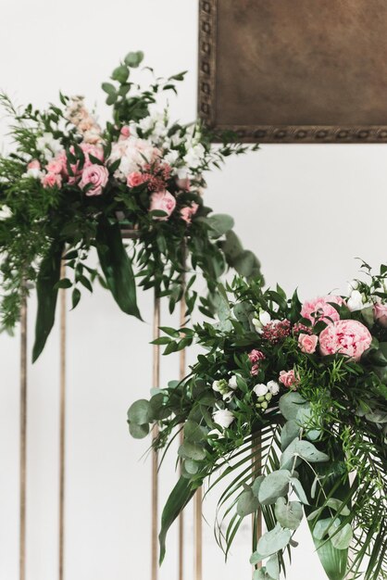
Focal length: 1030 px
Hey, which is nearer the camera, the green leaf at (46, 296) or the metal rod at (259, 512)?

the metal rod

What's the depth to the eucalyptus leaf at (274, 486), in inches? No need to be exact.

65 in

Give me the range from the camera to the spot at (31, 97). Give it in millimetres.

2866 mm

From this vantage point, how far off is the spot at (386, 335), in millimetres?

1780 mm

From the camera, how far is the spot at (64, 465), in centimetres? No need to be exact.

283 cm

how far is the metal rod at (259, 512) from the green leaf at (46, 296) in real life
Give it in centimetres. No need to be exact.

74 cm

